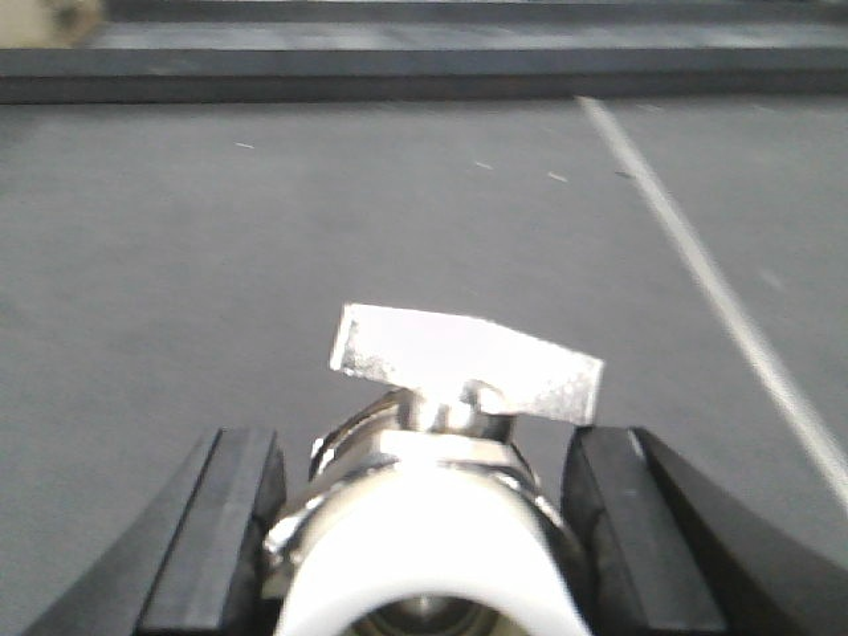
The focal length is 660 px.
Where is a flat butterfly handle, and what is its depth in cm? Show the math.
Position in the image: (463, 361)
Edges: (339, 327), (596, 396)
Size in pixels = sqrt((596 - 339)^2 + (396 - 327)^2) = 266 px
Actual size: about 4.5 cm
Depth = focal length * actual size / size in pixels = 660 * 4.5 / 266 = 11.2 cm
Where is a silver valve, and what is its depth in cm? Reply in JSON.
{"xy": [431, 530], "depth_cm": 7.9}
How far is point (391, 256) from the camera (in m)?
0.716
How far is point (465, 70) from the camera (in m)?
0.940
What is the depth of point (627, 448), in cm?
10.0
